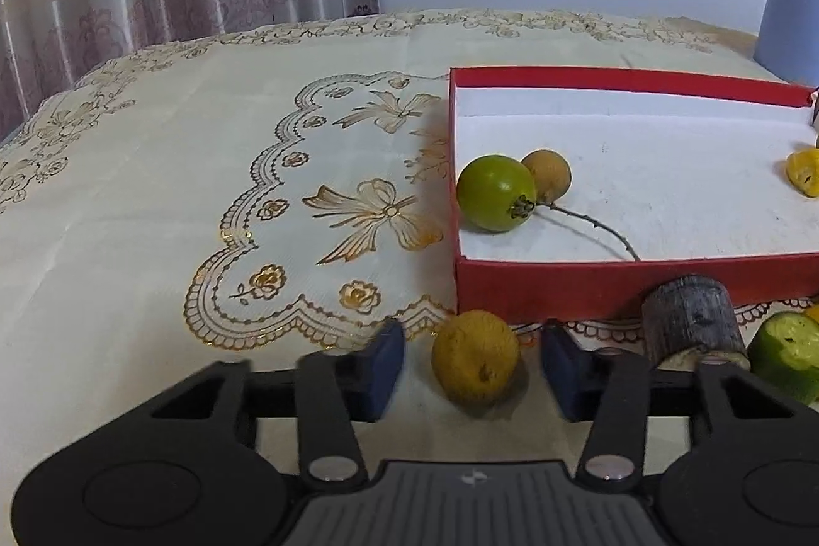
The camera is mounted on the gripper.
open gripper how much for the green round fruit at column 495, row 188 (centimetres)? 3.5 centimetres.
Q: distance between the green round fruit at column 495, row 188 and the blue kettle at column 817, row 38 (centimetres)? 46.6 centimetres.
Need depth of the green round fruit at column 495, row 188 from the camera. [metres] 0.199 metres.
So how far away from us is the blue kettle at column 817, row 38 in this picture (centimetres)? 39.7 centimetres.
